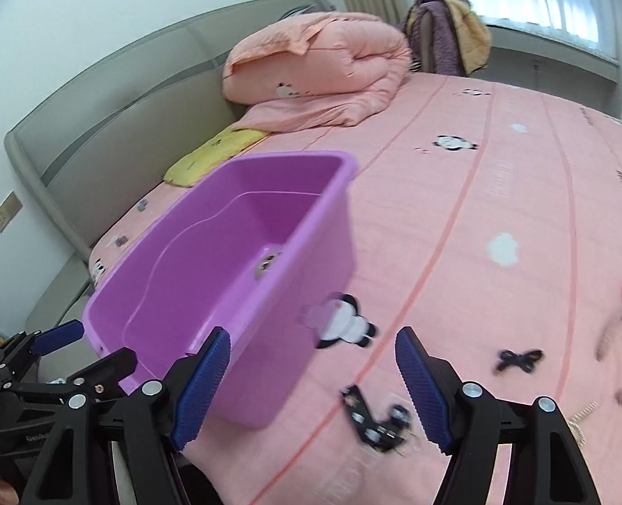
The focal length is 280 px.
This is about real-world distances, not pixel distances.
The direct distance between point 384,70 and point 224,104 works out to 713 millimeters.
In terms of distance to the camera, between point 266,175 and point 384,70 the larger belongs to point 384,70.
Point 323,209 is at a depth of 272 millimeters.
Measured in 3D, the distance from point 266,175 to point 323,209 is 207 millimeters.
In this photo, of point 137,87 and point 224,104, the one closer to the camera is point 137,87.
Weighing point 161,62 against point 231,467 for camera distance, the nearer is point 231,467.
